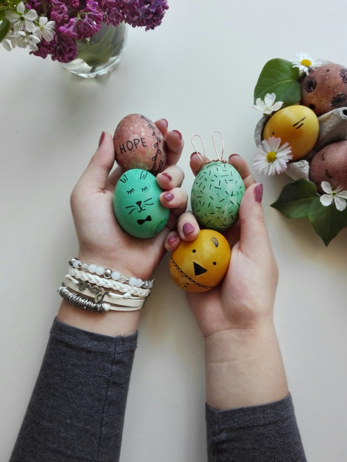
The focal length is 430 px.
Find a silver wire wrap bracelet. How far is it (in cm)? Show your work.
Position in the image: (106, 295)
Endpoints: (68, 282), (141, 307)
Apparent size = √((141 − 68)² + (307 − 282)²) = 77 px
Real size ≈ 6.2 cm
Depth = focal length × real size / apparent size = 430 × 6.2 / 77 = 34.6 cm
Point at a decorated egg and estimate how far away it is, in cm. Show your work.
Position in the image: (216, 195)
Endpoints: (213, 228), (220, 161)
Apparent size = √((220 − 213)² + (228 − 161)²) = 67 px
Real size ≈ 5.5 cm
Depth = focal length × real size / apparent size = 430 × 5.5 / 67 = 35.3 cm
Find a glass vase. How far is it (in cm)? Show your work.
Position in the image: (99, 51)
Endpoints: (74, 73), (127, 27)
Apparent size = √((127 − 74)² + (73 − 27)²) = 70 px
Real size ≈ 6.5 cm
Depth = focal length × real size / apparent size = 430 × 6.5 / 70 = 39.9 cm
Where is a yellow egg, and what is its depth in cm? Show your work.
Position in the image: (201, 262)
Endpoints: (177, 285), (224, 237)
Apparent size = √((224 − 177)² + (285 − 237)²) = 67 px
Real size ≈ 5.2 cm
Depth = focal length × real size / apparent size = 430 × 5.2 / 67 = 33.4 cm
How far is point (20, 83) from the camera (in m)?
0.446
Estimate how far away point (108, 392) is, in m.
0.333
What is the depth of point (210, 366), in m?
0.346
